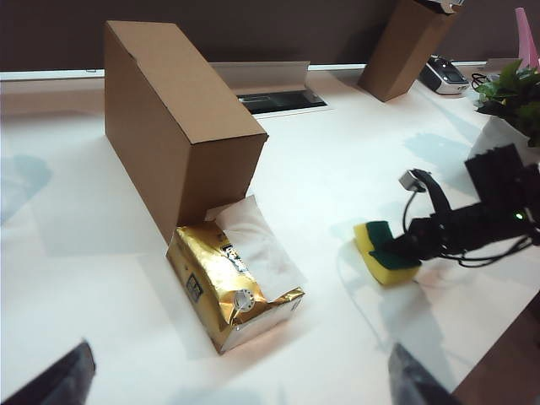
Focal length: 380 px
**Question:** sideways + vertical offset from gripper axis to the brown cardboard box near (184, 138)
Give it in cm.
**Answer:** 8.2cm left, then 4.4cm down.

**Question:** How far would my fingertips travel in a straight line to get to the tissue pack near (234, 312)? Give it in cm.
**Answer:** 29.7cm.

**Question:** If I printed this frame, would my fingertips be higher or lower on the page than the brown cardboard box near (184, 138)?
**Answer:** Lower.

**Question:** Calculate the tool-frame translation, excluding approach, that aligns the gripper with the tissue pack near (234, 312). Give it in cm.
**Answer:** 3.5cm left, then 20.0cm down.

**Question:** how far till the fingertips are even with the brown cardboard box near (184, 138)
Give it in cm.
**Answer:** 28.5cm.

